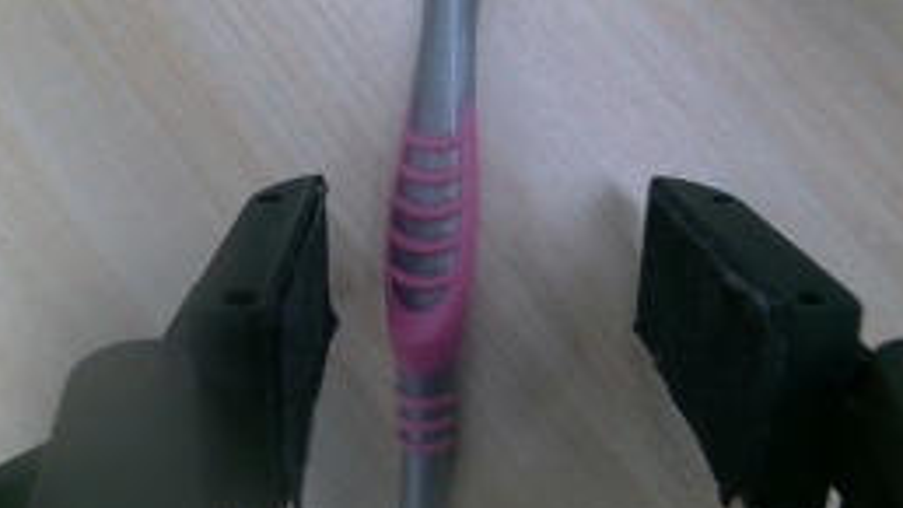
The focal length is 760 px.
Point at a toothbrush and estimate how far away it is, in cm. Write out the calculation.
Pixel: (432, 204)
Edge pixels: (398, 188), (479, 194)
Size in the image = sqrt((479 - 398)**2 + (194 - 188)**2) = 81 px
Physical size ~ 1.2 cm
Depth = focal length * physical size / size in the image = 760 * 1.2 / 81 = 11.3 cm
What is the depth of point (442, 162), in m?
0.114
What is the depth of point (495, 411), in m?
0.115
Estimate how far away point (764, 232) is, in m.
0.080
